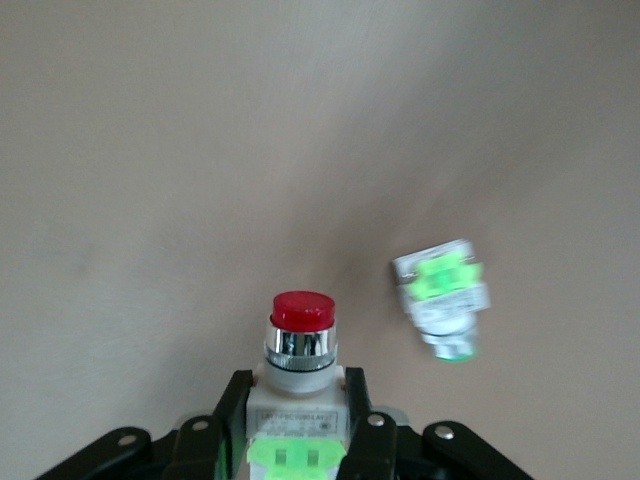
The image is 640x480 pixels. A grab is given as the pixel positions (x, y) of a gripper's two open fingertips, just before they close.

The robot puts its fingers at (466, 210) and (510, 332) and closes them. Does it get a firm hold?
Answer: No

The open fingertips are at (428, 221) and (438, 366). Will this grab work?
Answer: Yes

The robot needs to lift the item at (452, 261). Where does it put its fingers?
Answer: [[384, 313], [484, 283]]

